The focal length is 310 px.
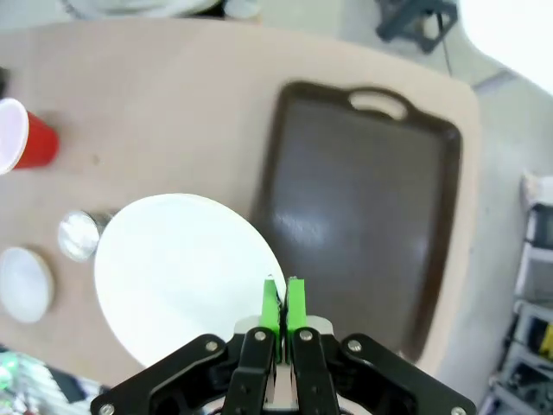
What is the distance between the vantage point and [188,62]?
0.39 meters

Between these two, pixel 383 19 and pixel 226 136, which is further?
pixel 383 19

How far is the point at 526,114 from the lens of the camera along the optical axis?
5.027 ft

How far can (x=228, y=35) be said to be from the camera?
0.40 meters

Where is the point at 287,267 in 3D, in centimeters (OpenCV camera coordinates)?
(0.9, 7.1, 41.5)

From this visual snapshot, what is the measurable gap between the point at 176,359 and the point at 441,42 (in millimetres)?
1831

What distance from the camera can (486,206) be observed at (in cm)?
150.7

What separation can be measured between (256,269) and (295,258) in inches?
9.35

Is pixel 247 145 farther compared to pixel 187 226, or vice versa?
pixel 247 145

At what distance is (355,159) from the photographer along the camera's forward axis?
0.42 meters

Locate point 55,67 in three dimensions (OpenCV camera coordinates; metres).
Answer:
(-0.360, -0.236, 0.368)

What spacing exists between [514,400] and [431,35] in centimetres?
220.0

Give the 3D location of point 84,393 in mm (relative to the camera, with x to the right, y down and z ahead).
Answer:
(-450, 409, 532)

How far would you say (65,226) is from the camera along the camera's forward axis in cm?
27.8

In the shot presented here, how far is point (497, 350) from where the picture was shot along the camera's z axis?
5.155 ft

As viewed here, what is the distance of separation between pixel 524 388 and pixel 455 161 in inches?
75.31

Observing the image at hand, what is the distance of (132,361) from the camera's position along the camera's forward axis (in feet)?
1.31

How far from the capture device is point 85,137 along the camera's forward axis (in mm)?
381

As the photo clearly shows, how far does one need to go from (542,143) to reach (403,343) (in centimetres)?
204.1

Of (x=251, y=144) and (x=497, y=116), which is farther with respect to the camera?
(x=497, y=116)

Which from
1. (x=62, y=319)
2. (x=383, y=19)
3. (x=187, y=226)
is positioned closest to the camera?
(x=187, y=226)

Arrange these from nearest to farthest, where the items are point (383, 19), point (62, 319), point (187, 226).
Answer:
point (187, 226)
point (62, 319)
point (383, 19)

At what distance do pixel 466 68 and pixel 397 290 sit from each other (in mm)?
1569
